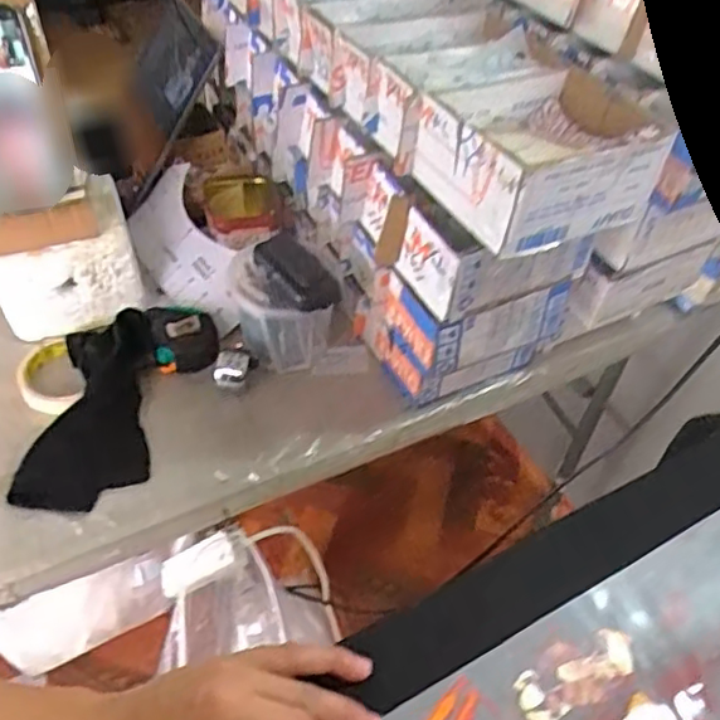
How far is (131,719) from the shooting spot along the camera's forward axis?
0.39m

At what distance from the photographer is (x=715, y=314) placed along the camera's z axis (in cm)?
104.8

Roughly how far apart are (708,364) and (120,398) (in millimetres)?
729

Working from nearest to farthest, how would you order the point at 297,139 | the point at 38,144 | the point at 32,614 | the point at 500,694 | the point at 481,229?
the point at 500,694
the point at 481,229
the point at 38,144
the point at 297,139
the point at 32,614

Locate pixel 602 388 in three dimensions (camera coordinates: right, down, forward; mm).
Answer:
(383, 45, 1158)

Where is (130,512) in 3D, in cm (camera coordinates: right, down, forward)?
(-21.2, 14.1, 67.7)

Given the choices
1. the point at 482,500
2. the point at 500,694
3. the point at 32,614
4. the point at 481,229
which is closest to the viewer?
the point at 500,694

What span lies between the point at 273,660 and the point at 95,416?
1.267 feet

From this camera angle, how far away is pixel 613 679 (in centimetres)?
46.1

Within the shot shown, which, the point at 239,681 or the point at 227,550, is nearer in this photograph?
the point at 239,681

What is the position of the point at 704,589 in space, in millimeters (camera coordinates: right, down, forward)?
(238, 159, 506)

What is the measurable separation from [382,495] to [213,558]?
36.39 inches

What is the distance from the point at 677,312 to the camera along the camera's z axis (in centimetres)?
89.4

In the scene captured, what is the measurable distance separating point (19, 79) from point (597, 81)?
543mm

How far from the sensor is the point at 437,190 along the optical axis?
1.987 ft

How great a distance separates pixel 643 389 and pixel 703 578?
67.5 centimetres

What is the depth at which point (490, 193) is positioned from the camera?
542 mm

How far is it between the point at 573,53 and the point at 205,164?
1.821 feet

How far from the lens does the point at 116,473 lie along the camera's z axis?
2.297ft

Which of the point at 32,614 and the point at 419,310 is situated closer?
the point at 419,310

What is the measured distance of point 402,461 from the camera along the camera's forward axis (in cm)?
166.6

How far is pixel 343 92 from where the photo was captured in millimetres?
687

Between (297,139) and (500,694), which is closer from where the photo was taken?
(500,694)
